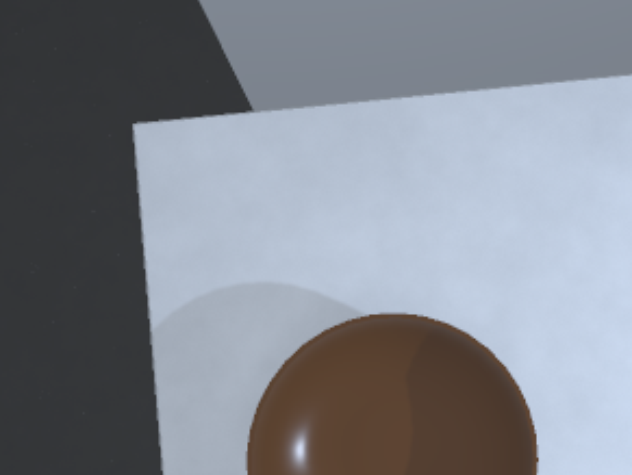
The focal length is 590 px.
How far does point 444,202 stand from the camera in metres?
0.41

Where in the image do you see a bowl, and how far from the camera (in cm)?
[392,460], 37.2 cm

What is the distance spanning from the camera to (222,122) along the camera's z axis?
0.45 metres

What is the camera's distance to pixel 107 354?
1.39 metres

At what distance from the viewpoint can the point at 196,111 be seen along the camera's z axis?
1.50m
